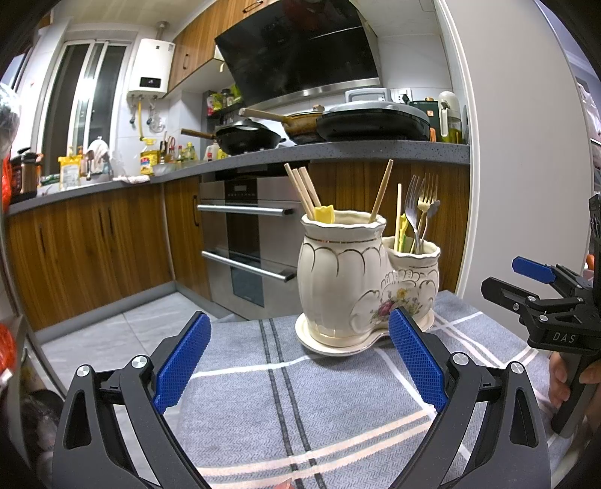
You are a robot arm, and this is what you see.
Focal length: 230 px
Prompt: What's the z-distance of the silver fork located at (413, 203) from the camera? No need to be exact.
Response: Roughly 0.28 m.

Prompt: Estimate the extra distance from the camera to the point at (128, 324) compared with the grey striped tablecloth located at (338, 406). No need to be exact.
Response: Depth difference is 0.83 m.

Prompt: Which is closer to the camera if you compare the point at (443, 157) and the point at (198, 107)?
Response: The point at (443, 157).

Prompt: The grey striped tablecloth located at (338, 406) from the silver fork located at (413, 203), distance? No need to be exact.
Response: It comes to 0.26 m.

Prompt: How far from the camera would you say the point at (130, 298) is? No need to be exact.
Response: Roughly 1.14 m from the viewpoint.

Prompt: Give me the range from the camera to the point at (406, 278). No need to be exact.
Response: It's 0.23 m away.

